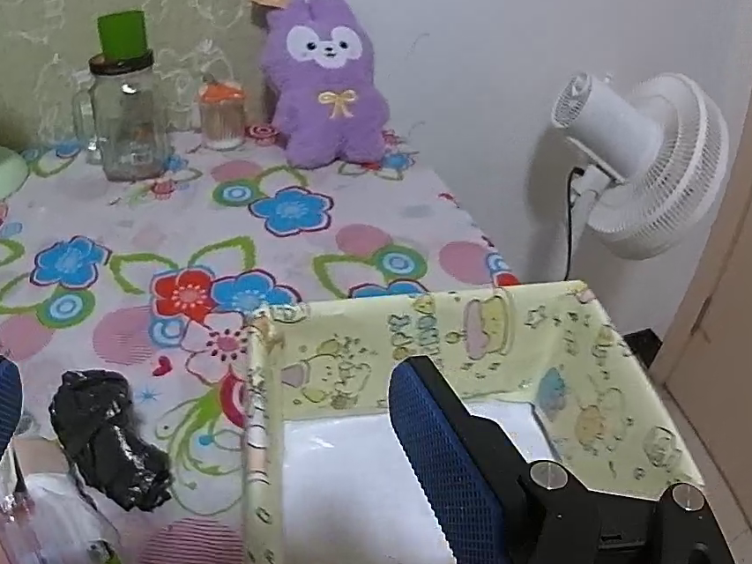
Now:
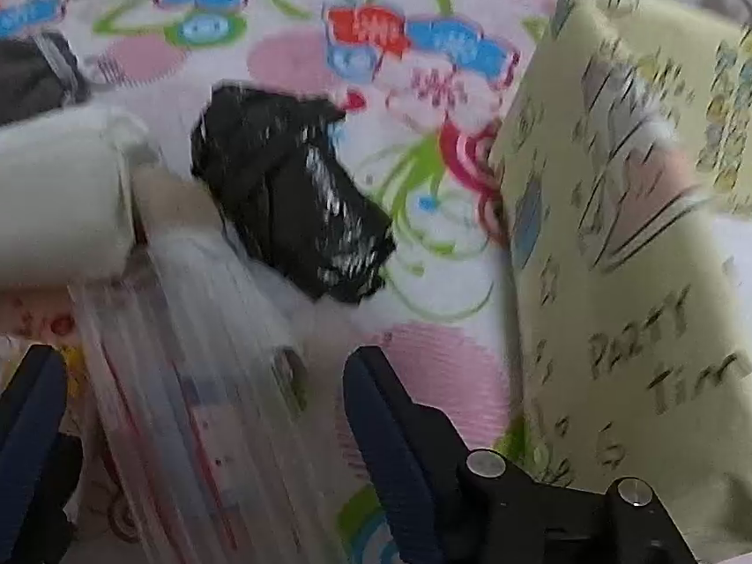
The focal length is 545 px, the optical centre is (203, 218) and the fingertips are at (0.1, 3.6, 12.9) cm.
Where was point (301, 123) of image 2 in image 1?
[107, 407]
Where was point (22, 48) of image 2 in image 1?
out of view
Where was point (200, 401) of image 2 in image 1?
out of view
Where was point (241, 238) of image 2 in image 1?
[82, 473]
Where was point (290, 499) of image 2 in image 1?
out of view
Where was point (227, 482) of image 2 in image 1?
out of view
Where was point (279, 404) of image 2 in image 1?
out of view
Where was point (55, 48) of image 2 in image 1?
out of view
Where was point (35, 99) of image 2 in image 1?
out of view
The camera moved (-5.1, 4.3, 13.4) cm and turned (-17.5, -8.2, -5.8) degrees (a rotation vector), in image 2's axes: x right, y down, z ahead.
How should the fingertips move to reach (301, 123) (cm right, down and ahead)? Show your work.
In image 1: (107, 407)
Lens distortion: too large to triangulate
Depth by eye ≈ 18.3 cm
Right of the camera = (x − centre x) × depth ÷ focal length = (301 − 203) × 18.3 ÷ 545 = 3.3 cm
Down from the camera = (y − centre y) × depth ÷ focal length = (123 − 218) × 18.3 ÷ 545 = -3.2 cm
Offset = (right, down, depth) − fingertips = (3.3, -3.2, 18.3) − (0.1, 3.6, 12.9) = (3.2, -6.8, 5.4) cm
Would closing now pinch that exact spot? no
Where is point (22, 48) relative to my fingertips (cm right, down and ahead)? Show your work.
In image 1: out of view, so can't triangulate
Depth by eye ≈ 24.1 cm
Right of the camera ≈ -8.7 cm
Down from the camera ≈ -8.1 cm
Offset = (right, down, depth) − fingertips = (-8.7, -8.1, 24.1) − (0.1, 3.6, 12.9) = (-8.8, -11.7, 11.2) cm
Would closing now pinch that exact spot? no
